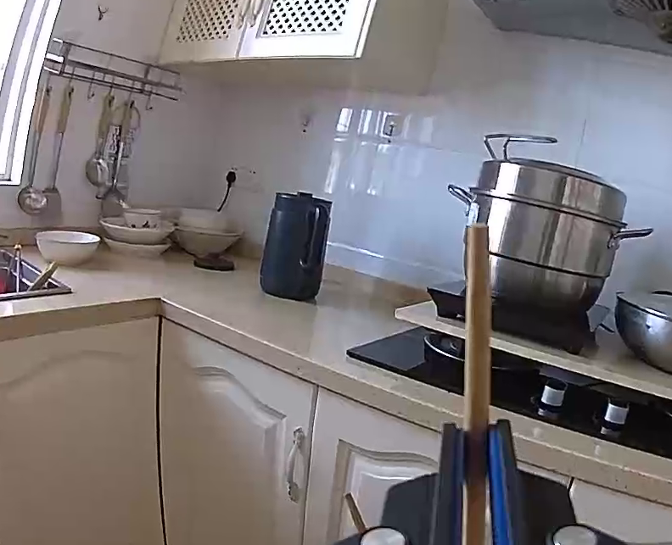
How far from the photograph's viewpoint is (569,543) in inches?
2.47

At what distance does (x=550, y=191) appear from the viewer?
78.1cm

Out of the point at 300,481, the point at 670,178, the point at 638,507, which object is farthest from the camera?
the point at 670,178

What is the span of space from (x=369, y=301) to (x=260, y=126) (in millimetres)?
725

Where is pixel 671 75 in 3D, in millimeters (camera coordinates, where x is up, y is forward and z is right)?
(474, 951, 732)

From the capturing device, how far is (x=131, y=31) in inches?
52.63

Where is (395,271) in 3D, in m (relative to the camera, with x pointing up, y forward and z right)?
(0.002, 1.377, 0.158)

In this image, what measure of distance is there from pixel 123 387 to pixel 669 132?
4.200 feet

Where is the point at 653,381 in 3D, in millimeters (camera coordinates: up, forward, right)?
(-158, 642, 454)

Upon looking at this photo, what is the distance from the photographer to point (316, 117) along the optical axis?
4.931ft

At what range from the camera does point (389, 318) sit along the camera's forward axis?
1113 mm

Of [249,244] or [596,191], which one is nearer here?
[596,191]

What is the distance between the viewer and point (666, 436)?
637mm

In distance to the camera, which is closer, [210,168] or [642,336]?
[642,336]

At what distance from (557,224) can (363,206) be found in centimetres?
71.8

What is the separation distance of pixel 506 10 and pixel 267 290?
83.9cm

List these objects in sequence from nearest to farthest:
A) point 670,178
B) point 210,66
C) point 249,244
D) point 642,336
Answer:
point 642,336, point 670,178, point 210,66, point 249,244

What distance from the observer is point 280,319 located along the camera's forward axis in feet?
3.247

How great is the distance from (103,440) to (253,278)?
1.822 ft

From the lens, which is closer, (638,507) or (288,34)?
(638,507)

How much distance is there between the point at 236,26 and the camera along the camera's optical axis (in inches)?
49.56

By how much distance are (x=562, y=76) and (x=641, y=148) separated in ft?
0.855

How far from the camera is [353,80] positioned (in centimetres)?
128.7
